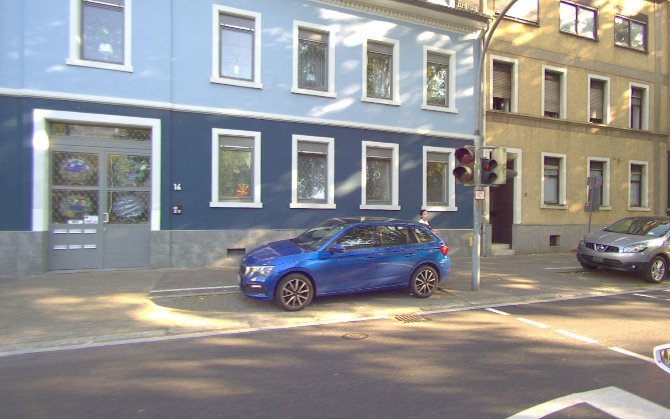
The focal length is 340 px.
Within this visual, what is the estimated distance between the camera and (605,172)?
14.7m

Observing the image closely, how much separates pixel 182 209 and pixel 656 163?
20099 millimetres

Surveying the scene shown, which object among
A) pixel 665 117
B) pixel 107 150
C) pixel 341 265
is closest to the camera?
pixel 341 265

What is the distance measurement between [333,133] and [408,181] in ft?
9.73

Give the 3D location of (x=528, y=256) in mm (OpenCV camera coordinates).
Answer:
(6473, 1460, 11669)

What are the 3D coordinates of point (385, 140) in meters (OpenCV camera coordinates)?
(1.58, -2.24, 11.29)

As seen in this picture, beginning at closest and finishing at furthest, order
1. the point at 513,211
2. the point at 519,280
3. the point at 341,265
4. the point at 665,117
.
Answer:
the point at 341,265
the point at 519,280
the point at 513,211
the point at 665,117

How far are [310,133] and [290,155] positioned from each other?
0.92 metres

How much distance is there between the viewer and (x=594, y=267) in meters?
10.0

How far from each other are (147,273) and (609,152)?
1791 centimetres

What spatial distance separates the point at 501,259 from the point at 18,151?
43.9 feet

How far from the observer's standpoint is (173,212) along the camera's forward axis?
9221 mm

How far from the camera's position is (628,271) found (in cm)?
974

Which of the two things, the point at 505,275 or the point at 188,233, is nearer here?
the point at 505,275

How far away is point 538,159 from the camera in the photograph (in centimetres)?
1346

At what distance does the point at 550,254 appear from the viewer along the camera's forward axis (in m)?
12.4

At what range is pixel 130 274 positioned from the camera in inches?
314

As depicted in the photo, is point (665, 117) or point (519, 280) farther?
point (665, 117)

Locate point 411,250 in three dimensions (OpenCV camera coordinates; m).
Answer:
(1.45, 0.72, 6.67)

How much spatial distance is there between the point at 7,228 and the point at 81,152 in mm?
2308

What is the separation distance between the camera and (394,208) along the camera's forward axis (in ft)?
37.2

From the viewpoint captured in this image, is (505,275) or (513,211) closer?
(505,275)

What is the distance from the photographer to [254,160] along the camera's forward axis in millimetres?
9874
